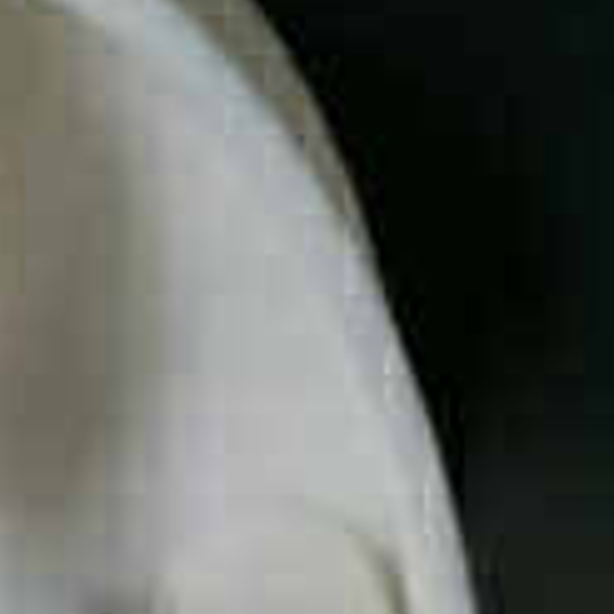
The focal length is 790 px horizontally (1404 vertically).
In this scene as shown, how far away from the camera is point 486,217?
93mm

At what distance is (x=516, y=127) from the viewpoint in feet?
0.299

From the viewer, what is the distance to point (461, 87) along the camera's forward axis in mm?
90

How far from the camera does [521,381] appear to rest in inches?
3.81

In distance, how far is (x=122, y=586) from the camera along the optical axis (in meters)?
0.085

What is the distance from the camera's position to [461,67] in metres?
0.089

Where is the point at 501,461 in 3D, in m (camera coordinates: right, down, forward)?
(0.023, 0.011, 0.099)

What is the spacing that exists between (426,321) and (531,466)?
0.017 metres

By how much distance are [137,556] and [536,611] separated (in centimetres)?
5.1

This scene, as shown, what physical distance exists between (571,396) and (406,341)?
20 mm

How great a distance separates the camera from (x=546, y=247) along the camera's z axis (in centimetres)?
9.4

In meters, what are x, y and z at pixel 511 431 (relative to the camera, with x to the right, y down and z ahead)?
(0.024, 0.008, 0.098)

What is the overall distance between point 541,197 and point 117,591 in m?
0.054

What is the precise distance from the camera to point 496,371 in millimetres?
96

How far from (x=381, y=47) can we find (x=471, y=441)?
0.029 meters

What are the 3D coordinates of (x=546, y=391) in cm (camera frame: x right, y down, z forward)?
(2.8, 0.6, 9.7)

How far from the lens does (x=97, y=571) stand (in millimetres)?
85
